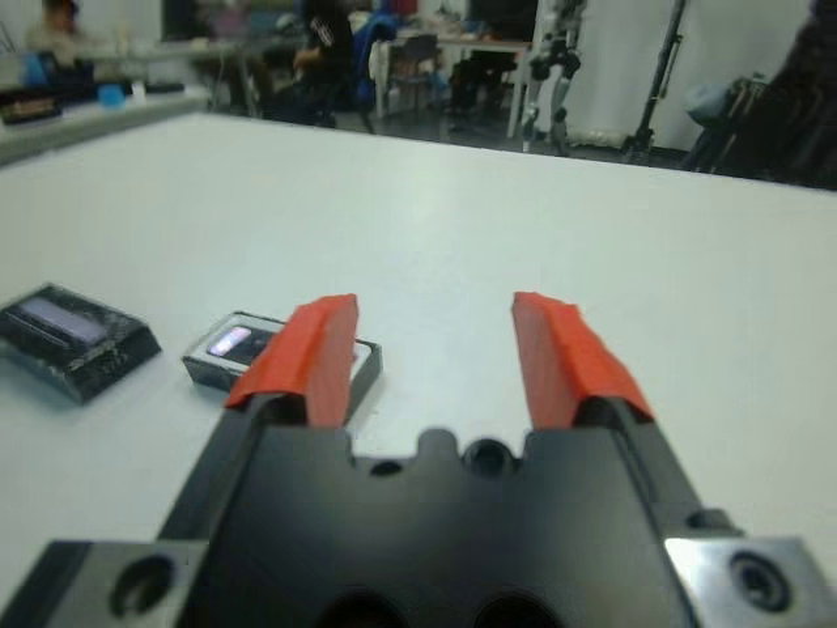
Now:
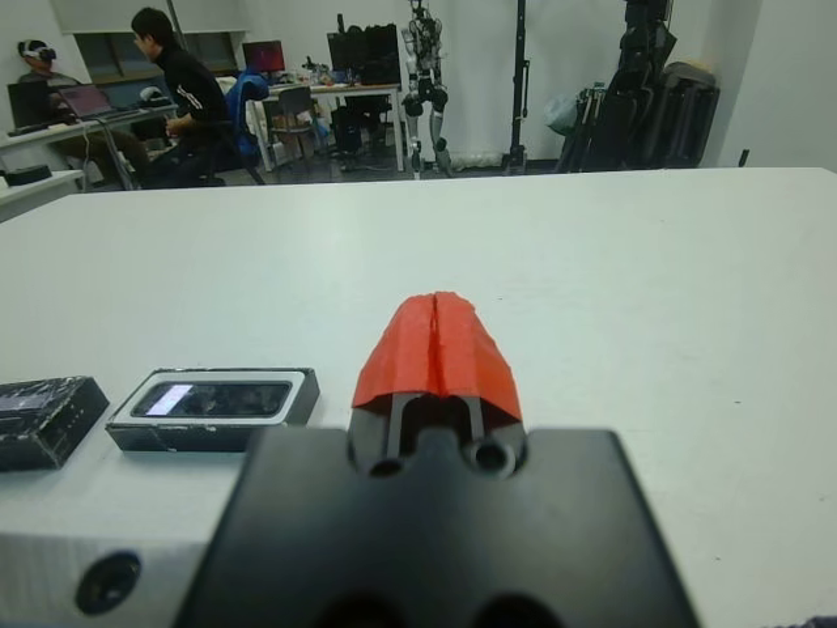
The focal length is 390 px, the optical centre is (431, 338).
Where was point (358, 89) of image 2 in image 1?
[487, 43]
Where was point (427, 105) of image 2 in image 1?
[555, 69]
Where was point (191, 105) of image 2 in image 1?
[320, 40]
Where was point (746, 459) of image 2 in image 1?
out of view
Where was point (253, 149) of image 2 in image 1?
[369, 94]
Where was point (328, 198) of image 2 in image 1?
[432, 159]
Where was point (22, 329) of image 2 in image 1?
[132, 239]
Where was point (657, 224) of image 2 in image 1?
[802, 258]
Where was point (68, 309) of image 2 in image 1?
[175, 229]
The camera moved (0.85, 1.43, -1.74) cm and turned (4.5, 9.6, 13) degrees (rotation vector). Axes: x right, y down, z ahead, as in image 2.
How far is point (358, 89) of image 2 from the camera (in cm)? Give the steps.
Same point in image 1: (487, 43)
Lens distortion: small
Without the rotation = (487, 43) rotated by (-4.5, -9.6, -13) degrees = (360, 90)
Disparity in x = 360 - 358 = 2 px, too small to triangulate
Estimated depth ~ 281.4 cm
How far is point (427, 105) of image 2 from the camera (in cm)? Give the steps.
Same point in image 1: (555, 69)
Lens distortion: small
Without the rotation = (555, 69) rotated by (-4.5, -9.6, -13) degrees = (427, 106)
Disparity in y = 106 - 105 = 1 px, too small to triangulate
Estimated depth ~ 290.7 cm
